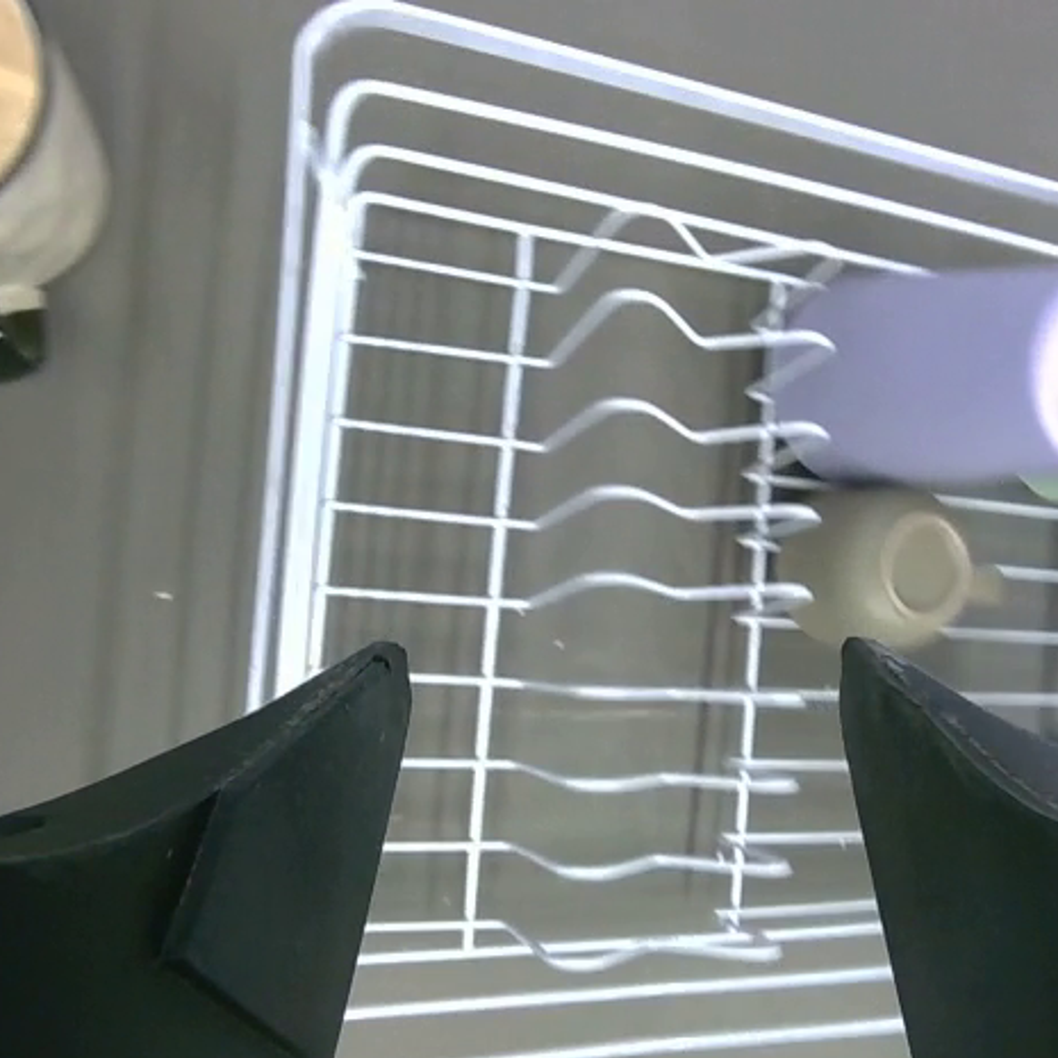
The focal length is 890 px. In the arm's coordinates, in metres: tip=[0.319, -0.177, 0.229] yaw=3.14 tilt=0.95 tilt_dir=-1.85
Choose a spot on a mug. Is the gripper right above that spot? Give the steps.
Mug: at (888, 569)
Going straight down, the gripper lands at: (435, 612)
Error right in the picture ≈ 0.151 m
Error up in the picture ≈ 0.015 m
Picture right, in the arm's axes = (cos(yaw), sin(yaw)) = (cos(3.14), sin(3.14)) = (-1.000, 0.002)
Picture up, in the arm's axes = (-sin(yaw), cos(yaw)) = (-0.002, -1.000)
Move = error right · picture right + error up · picture up = 0.151 · (-1.000, 0.002) + 0.015 · (-0.002, -1.000) = (-0.151, -0.015) m
New position = tip + move = (0.319, -0.177) + (-0.151, -0.015) = (0.168, -0.192) m
Length of the move = √((-0.151)² + (-0.015)²) = 0.152 m
Lined up (within 0.02 m)? 0.152 ≥ 0.02, so no
